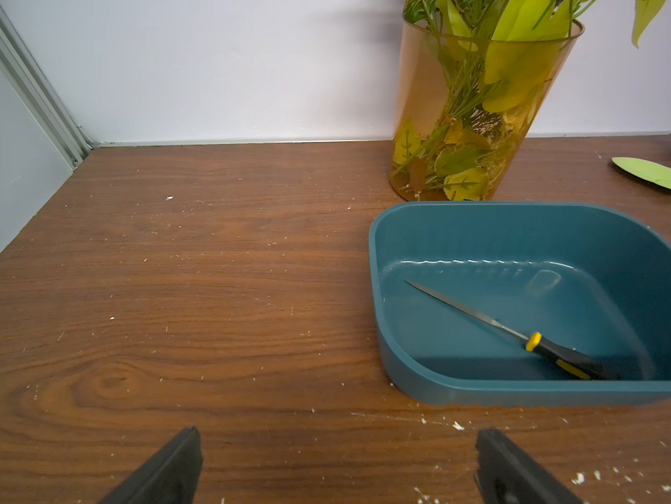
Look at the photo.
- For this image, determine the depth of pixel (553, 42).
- About 9.7 inches.
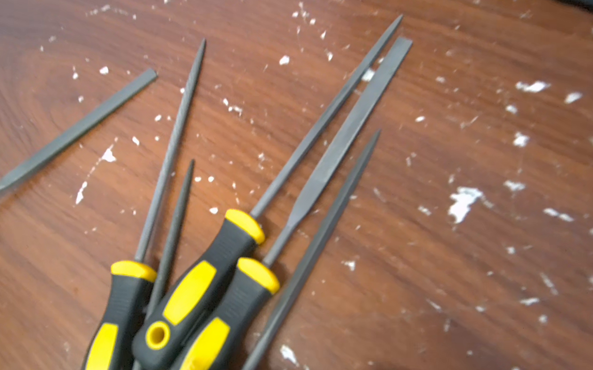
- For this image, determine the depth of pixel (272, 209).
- About 5.2 inches.
